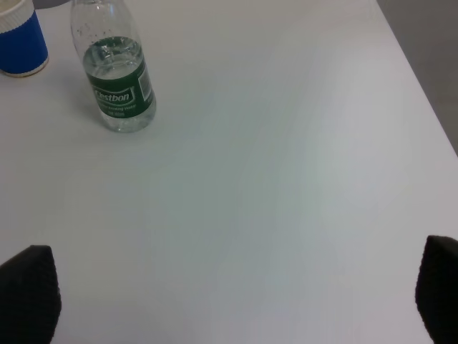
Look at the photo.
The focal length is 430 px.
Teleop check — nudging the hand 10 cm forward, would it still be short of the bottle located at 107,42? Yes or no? yes
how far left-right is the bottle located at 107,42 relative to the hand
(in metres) left by 0.108 m
